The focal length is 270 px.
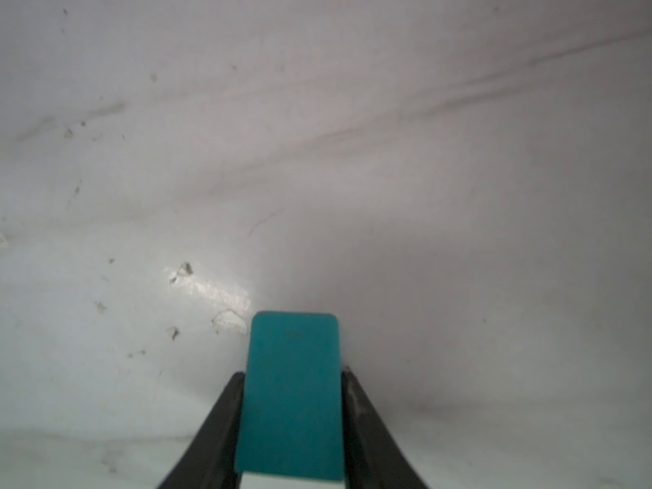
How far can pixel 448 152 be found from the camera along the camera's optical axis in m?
0.085

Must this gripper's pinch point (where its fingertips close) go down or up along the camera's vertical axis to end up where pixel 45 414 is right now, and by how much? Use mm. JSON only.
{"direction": "down", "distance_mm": 22}

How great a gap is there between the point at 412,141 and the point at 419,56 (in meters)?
0.022

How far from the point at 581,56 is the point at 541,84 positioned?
0.035 ft

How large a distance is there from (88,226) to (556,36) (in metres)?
0.155

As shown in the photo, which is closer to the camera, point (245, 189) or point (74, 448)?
point (245, 189)

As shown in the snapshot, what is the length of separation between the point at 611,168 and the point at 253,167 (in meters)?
0.103

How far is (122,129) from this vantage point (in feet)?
0.270

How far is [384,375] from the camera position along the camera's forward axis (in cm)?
10.0

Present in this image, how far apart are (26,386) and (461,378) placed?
17.2cm

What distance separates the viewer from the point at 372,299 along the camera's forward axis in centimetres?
9.5

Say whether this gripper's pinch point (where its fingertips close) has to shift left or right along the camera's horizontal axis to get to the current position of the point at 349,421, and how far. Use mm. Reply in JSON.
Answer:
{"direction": "right", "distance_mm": 20}

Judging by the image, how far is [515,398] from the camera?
0.334 feet

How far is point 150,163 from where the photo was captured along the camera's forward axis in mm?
85

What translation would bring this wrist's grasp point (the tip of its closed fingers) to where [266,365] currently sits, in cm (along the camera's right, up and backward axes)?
(-0.5, 1.1, 1.2)

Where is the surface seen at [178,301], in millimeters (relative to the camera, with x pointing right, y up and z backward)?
(-54, -20, -95)

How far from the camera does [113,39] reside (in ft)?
0.252

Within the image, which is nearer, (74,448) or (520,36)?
(520,36)

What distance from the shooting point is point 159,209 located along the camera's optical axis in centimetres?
8.8

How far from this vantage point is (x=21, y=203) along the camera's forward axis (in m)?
0.087

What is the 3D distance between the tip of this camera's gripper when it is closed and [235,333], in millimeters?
25

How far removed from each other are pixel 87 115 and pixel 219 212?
0.055m

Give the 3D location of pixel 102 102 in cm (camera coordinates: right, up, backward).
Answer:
(-7.5, 4.4, -8.1)

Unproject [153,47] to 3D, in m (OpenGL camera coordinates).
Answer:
(-0.055, 0.058, -0.078)
